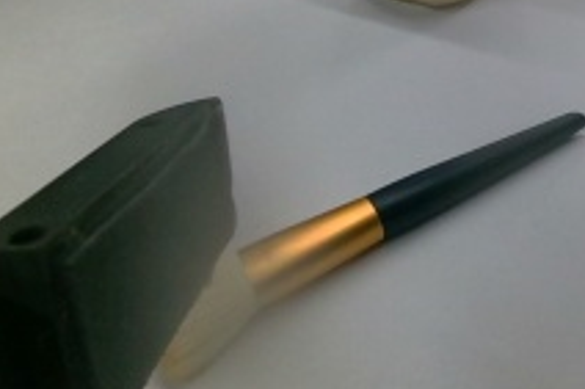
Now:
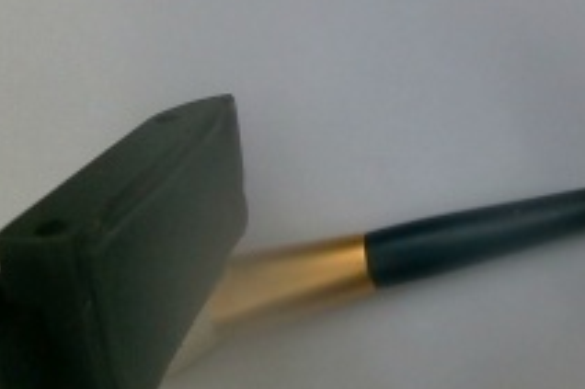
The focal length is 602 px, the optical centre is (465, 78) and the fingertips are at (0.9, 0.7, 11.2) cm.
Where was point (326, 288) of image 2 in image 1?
[343, 235]
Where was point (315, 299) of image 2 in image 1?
[334, 250]
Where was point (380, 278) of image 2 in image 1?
[386, 216]
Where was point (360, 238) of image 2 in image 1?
[360, 199]
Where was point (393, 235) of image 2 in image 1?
[391, 187]
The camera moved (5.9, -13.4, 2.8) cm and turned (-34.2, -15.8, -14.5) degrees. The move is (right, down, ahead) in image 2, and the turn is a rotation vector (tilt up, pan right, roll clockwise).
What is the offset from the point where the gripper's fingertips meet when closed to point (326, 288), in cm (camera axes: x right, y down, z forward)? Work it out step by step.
Same point in image 1: (343, 235)
Lens distortion: small
Corrected for the turn = (343, 235) rotated by (34.2, 15.8, 14.5) degrees = (524, -149)
Shift in y = -149 − 288 = -437 px
Pixels from centre = -149 − 78 = -227 px
Depth = (focal length × move down − pixels from centre × move ahead) ÷ shift = (602 × (-13.4) − (-227) × 2.8) ÷ (-437) = (-8066.8 − (-635.6)) ÷ (-437) = -7431.2 ÷ (-437) = 17.0 cm
Right of the camera = (x − centre x) × depth ÷ focal length = (326 − 465) × 17.0 ÷ 602 = -3.9 cm
Down from the camera = (y − centre y) × depth ÷ focal length = (288 − 78) × 17.0 ÷ 602 = 5.9 cm
Offset = (right, down, depth) − fingertips = (-3.9, 5.9, 17.0) − (0.9, 0.7, 11.2) = (-4.8, 5.2, 5.8) cm
Between the fingers? no
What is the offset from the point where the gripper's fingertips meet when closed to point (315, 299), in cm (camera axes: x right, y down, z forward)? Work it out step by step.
Same point in image 1: (334, 250)
Lens distortion: small
Corrected for the turn = (334, 250) rotated by (34.2, 15.8, 14.5) degrees = (513, -136)
Shift in y = -136 − 299 = -435 px
Pixels from centre = -136 − 78 = -214 px
Depth = (focal length × move down − pixels from centre × move ahead) ÷ shift = (602 × (-13.4) − (-214) × 2.8) ÷ (-435) = (-8066.8 − (-599.2)) ÷ (-435) = -7467.6 ÷ (-435) = 17.2 cm
Right of the camera = (x − centre x) × depth ÷ focal length = (315 − 465) × 17.2 ÷ 602 = -4.3 cm
Down from the camera = (y − centre y) × depth ÷ focal length = (299 − 78) × 17.2 ÷ 602 = 6.3 cm
Offset = (right, down, depth) − fingertips = (-4.3, 6.3, 17.2) − (0.9, 0.7, 11.2) = (-5.2, 5.6, 6.0) cm
Between the fingers? no
